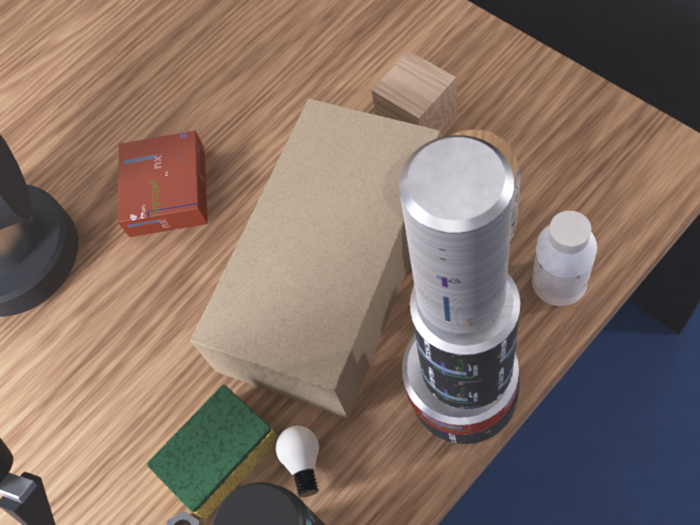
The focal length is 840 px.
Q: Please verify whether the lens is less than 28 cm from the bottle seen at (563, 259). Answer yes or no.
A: No.
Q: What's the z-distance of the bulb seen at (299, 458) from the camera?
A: About 64.5 cm.
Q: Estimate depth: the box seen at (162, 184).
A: About 77.2 cm.
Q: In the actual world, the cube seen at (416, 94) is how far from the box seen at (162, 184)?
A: About 24.5 cm.
